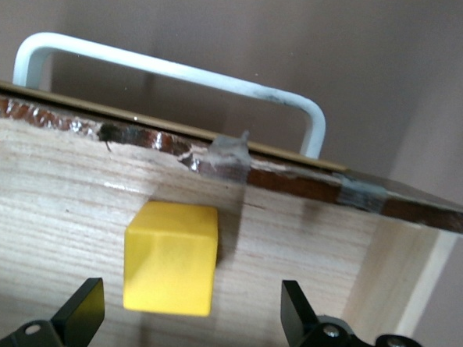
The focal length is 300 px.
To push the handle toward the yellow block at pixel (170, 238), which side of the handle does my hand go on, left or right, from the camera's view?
left
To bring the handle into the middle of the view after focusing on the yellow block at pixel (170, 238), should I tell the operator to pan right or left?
left
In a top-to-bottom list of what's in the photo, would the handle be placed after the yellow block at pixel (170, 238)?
no
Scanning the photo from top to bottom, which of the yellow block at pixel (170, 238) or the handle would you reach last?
the yellow block
